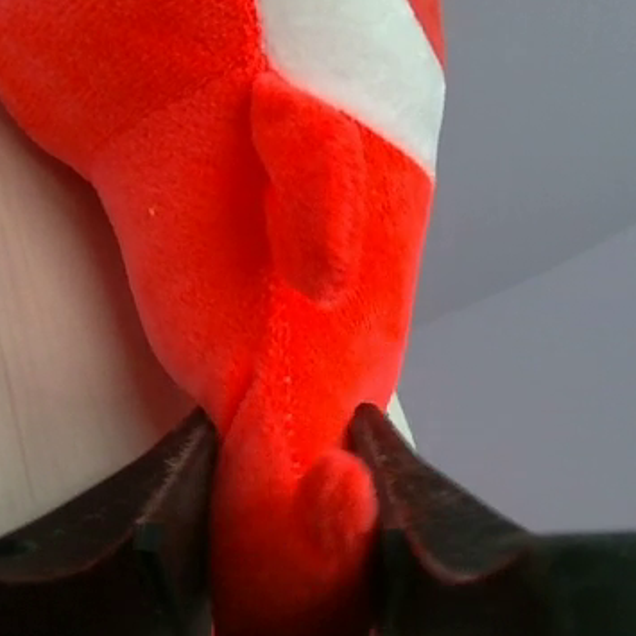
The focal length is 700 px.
Q: From the tips of the fingers, how far is it to the red toothy plush shark @ <226, 60>?
A. 2.8 inches
B. 4.3 inches
A: A
